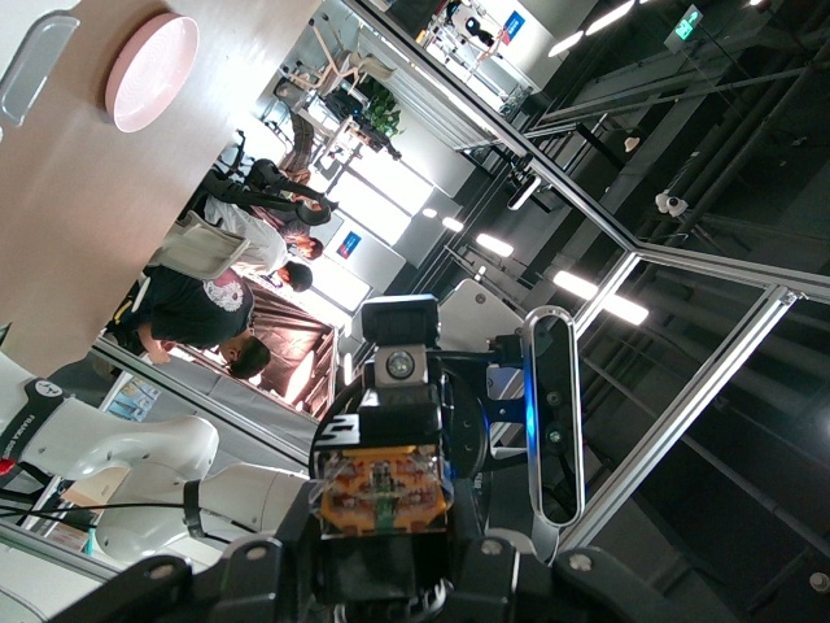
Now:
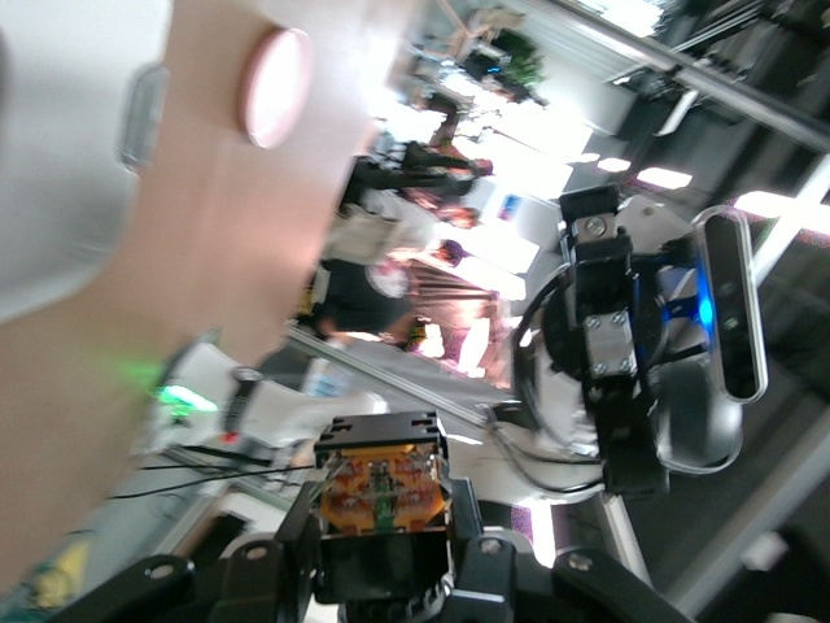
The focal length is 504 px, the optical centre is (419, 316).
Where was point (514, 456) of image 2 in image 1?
hidden
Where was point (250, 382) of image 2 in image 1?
[49, 398]
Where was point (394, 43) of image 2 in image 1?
[277, 61]
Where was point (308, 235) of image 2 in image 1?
[144, 236]
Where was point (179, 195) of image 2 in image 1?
[2, 160]
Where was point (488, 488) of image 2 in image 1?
hidden
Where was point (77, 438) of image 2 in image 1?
out of view
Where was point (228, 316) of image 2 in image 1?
[28, 314]
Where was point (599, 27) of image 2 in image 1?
[470, 104]
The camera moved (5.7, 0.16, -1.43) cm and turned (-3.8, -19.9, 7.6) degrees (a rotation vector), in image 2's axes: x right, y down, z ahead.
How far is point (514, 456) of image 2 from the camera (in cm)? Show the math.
Same point in image 1: hidden, so can't triangulate
Estimated depth: about 35.7 cm
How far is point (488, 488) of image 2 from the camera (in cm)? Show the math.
Same point in image 1: hidden, so can't triangulate
Estimated depth: about 37.1 cm
